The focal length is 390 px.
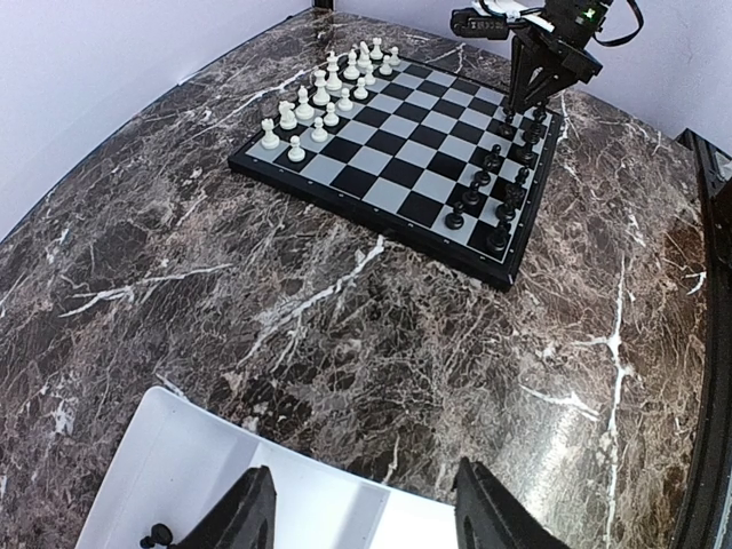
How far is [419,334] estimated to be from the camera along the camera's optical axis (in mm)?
281

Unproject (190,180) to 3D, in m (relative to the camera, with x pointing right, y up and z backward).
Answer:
(-0.166, 0.096, -0.362)

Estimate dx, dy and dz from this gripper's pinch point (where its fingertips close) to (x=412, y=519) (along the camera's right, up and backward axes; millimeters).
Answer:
(32, -98, -118)

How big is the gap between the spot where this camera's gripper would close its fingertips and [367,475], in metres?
0.15

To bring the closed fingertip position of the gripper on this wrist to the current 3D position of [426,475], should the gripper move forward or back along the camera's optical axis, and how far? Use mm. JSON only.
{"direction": "forward", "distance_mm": 136}

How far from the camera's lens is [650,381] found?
257 mm

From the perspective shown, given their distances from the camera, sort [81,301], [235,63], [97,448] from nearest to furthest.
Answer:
[97,448] < [81,301] < [235,63]

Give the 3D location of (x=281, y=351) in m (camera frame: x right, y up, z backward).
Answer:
(-0.053, -0.054, -0.273)

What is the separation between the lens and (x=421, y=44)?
52.9 cm

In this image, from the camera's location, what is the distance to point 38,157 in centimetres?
35.3

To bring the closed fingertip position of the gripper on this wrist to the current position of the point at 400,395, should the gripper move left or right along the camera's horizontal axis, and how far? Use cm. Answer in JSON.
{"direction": "right", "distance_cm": 2.8}

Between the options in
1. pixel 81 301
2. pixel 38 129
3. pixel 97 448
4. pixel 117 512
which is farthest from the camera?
pixel 38 129

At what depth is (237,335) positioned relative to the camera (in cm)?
27.8

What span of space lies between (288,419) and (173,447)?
0.08 metres

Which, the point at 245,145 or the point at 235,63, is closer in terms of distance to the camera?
the point at 245,145

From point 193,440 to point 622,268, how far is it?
390mm

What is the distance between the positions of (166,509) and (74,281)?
0.22 meters

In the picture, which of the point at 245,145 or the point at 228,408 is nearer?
the point at 228,408

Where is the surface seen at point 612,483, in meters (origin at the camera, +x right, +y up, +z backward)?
(0.186, -0.151, -0.216)

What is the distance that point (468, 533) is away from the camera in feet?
0.22

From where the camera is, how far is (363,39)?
531 millimetres

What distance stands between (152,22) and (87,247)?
0.32 metres

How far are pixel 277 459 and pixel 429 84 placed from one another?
0.43m

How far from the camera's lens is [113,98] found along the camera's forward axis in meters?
0.41

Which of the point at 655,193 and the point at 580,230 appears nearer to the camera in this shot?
the point at 580,230

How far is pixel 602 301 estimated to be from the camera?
0.30 m

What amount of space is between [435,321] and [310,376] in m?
0.10
